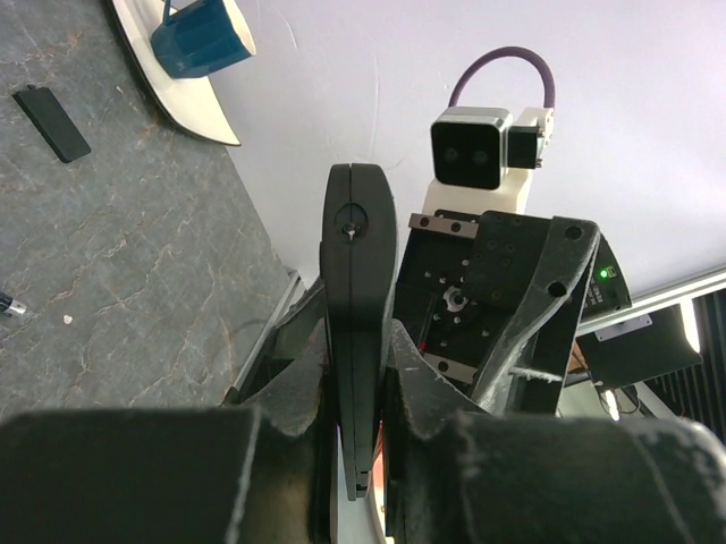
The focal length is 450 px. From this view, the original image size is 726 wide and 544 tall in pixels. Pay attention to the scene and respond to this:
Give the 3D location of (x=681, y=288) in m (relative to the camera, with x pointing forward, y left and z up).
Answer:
(0.805, -0.569, -0.028)

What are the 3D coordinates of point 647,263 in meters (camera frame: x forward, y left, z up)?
(0.808, -0.508, 0.017)

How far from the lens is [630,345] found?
0.962 metres

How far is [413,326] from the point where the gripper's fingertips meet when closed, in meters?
0.109

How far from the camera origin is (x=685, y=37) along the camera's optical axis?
2.224ft

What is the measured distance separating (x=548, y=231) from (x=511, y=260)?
0.026 meters

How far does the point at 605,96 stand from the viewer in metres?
0.713

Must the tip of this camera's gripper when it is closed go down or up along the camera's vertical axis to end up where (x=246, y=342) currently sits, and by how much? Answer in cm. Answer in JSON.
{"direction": "down", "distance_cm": 6.6}

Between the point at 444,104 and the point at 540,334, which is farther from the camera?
the point at 444,104

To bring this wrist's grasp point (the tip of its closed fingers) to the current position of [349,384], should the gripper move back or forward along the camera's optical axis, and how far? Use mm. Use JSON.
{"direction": "back", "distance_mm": 57}

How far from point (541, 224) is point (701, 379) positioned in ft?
13.969

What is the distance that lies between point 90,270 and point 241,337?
8.65 inches

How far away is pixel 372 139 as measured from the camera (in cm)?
75.0

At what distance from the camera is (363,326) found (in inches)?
3.19

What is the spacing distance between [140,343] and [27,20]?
0.947ft

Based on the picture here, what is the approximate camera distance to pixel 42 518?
2.9cm

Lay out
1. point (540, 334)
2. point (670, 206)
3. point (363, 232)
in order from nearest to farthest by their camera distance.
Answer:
point (363, 232) < point (540, 334) < point (670, 206)

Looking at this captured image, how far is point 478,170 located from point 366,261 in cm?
20.1

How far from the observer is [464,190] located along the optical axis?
0.272 m

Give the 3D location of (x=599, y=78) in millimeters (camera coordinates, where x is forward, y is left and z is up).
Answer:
(704, -367, 311)

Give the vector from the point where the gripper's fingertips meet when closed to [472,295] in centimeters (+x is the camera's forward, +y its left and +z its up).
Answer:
(9.1, -5.7, 0.7)

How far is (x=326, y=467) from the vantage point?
0.085 meters

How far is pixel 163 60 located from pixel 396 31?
350 mm

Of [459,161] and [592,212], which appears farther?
[592,212]

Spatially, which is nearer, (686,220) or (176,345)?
(176,345)

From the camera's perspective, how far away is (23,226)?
0.295 m

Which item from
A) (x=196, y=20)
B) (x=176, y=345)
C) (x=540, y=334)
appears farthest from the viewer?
(x=196, y=20)
